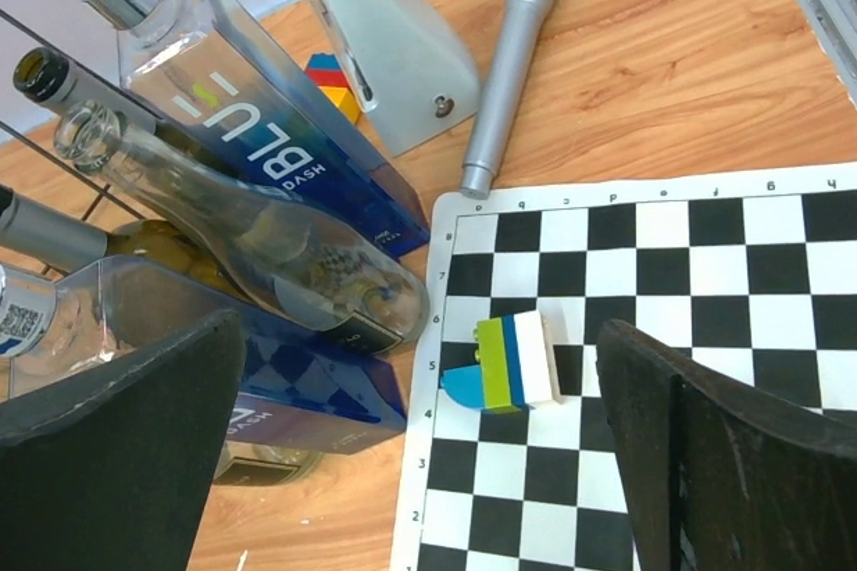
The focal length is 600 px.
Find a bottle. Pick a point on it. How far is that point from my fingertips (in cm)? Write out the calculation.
Where the fingertips would meet: pixel (417, 326), depth ≈ 14.9 cm
Bottle: pixel (207, 68), depth ≈ 30.0 cm
Ahead = object depth − fingertip depth = 30.0 − 14.9 = 15.1 cm
Right of the fingertips ≈ -11.2 cm
Down from the fingertips ≈ -11.1 cm
Distance = √(ahead² + right² + down²) = √(15.1² + (-11.2)² + (-11.1)²) = 21.8 cm
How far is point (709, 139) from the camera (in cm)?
45.6
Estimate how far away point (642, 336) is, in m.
0.124
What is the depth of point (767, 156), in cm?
43.5
